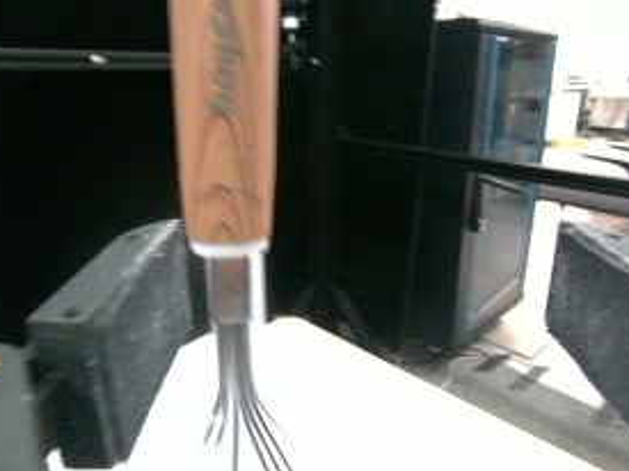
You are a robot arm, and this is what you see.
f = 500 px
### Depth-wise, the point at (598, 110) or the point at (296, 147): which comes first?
point at (296, 147)

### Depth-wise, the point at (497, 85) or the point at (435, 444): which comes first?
point at (435, 444)

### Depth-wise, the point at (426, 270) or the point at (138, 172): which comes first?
point at (138, 172)

